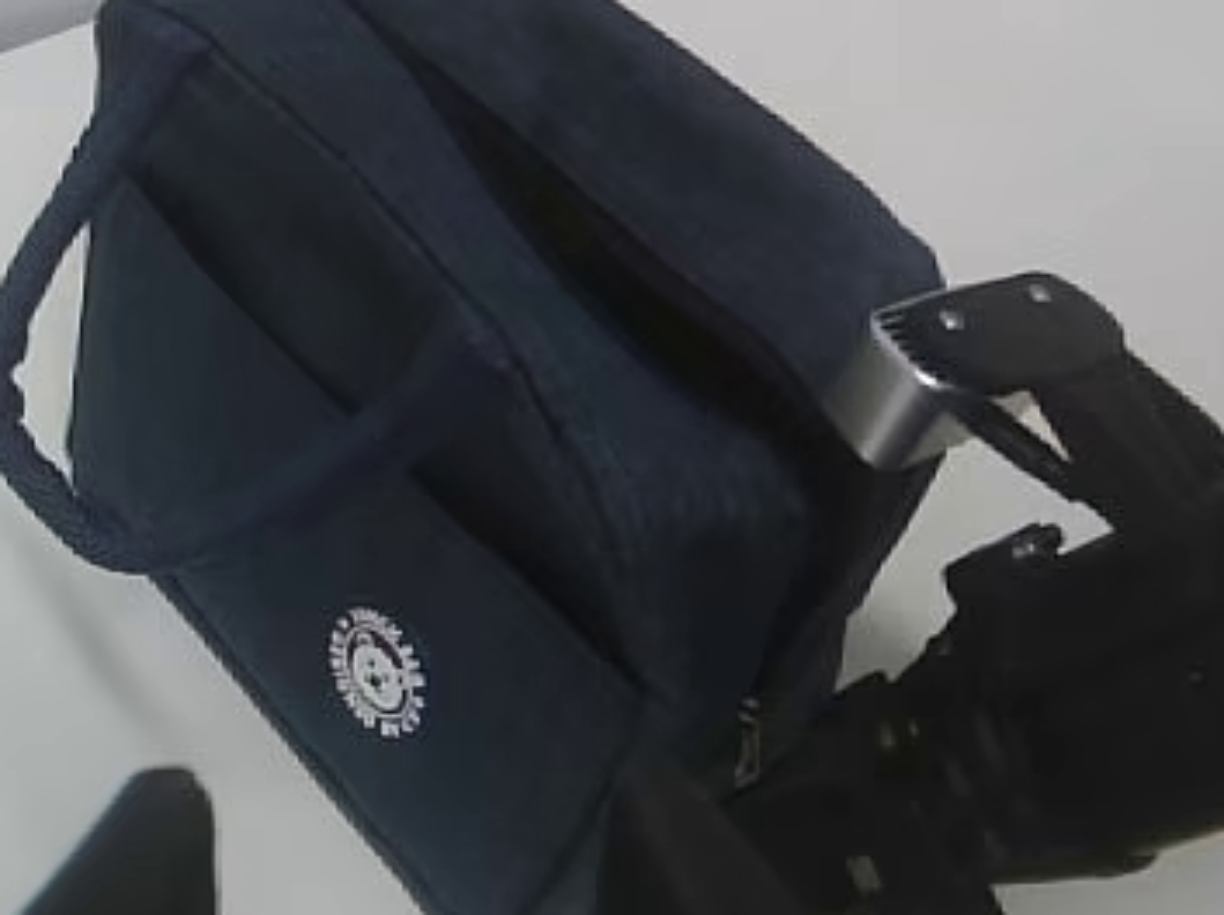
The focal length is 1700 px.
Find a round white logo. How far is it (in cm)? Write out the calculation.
Pixel: (369, 653)
Endpoints: (347, 612), (407, 733)
Apparent span = sqrt((407 - 347)^2 + (733 - 612)^2) = 135 px
True span: about 3.4 cm
Distance = focal length * true span / apparent span = 1700 * 3.4 / 135 = 42.8 cm
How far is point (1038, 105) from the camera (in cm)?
70.8
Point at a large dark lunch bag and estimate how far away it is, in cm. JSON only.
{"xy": [480, 303], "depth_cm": 33.7}
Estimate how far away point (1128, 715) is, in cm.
33.4
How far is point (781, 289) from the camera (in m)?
0.37
